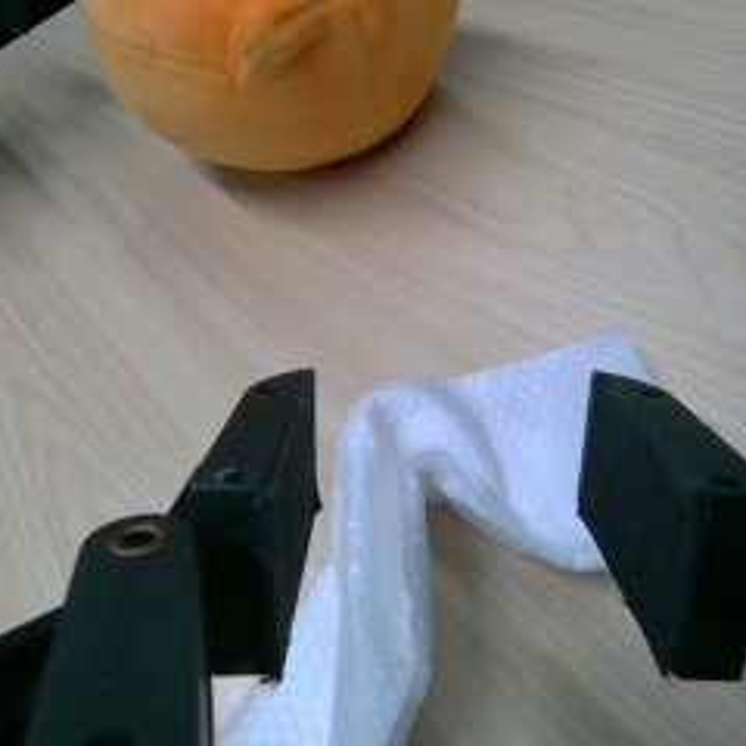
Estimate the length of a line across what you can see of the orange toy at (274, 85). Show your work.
Real size: about 11.2 cm
Edge pixels: (113, 85), (427, 85)
Size in pixels = 427 - 113 = 314 px
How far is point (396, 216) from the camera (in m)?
0.245
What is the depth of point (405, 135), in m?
0.274
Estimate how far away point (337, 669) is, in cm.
14.3
